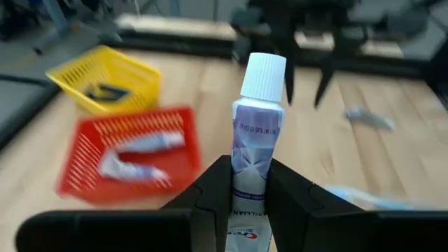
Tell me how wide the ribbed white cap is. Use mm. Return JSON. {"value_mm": 15}
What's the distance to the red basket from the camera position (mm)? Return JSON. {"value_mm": 322}
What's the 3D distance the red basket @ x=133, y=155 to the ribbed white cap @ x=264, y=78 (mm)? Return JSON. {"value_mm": 284}
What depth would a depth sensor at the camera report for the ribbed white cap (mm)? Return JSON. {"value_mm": 85}
